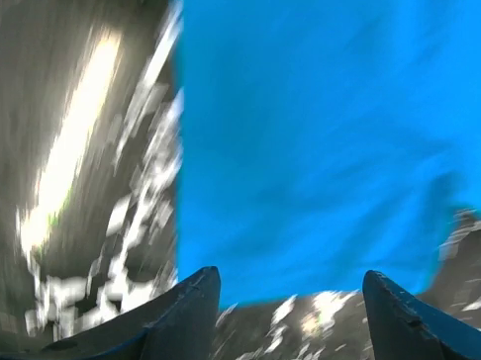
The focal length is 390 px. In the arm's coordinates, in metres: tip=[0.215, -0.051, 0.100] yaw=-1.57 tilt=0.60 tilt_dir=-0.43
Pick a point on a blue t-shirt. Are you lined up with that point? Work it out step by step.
Blue t-shirt: at (350, 117)
Going straight down, the gripper lands at: (253, 219)
Offset right in the picture ≈ 0.056 m
Offset up in the picture ≈ 0.058 m
Picture right, in the arm's axes = (cos(yaw), sin(yaw)) = (cos(-1.57), sin(-1.57)) = (0.001, -1.000)
Picture up, in the arm's axes = (-sin(yaw), cos(yaw)) = (1.000, 0.001)
Move = offset right × picture right + offset up × picture up = 0.056 × (0.001, -1.000) + 0.058 × (1.000, 0.001) = (0.058, -0.056) m
New position = tip + move = (0.215, -0.051) + (0.058, -0.056) = (0.273, -0.107) m
Distance to move = √(0.058² + (-0.056)²) = 0.081 m
Lined up (within 0.02 m)? 0.081 ≥ 0.02, so no
